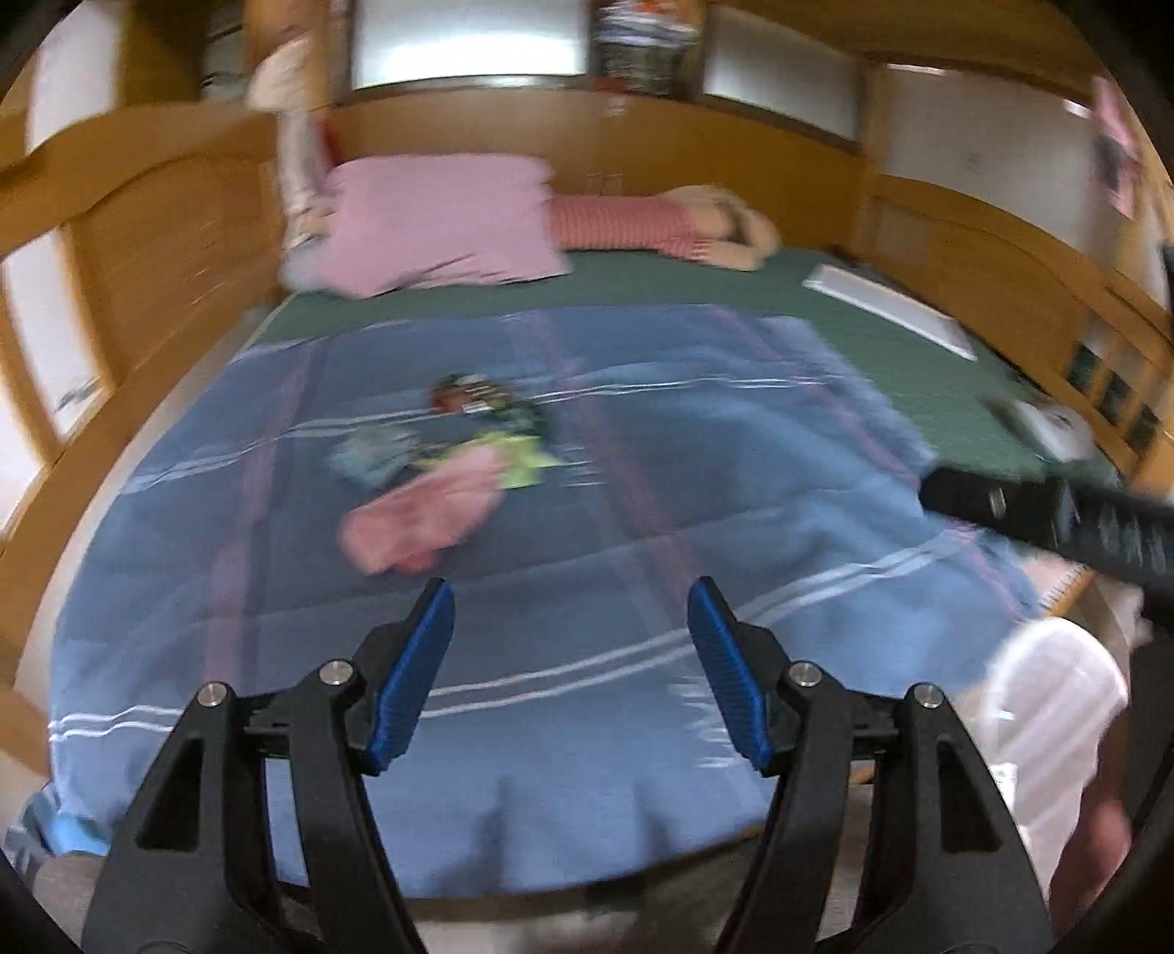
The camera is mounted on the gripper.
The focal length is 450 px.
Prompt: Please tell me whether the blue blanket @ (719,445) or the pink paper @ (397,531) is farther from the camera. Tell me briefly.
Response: The blue blanket is further.

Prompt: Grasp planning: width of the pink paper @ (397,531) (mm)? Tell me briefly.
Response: About 52 millimeters across.

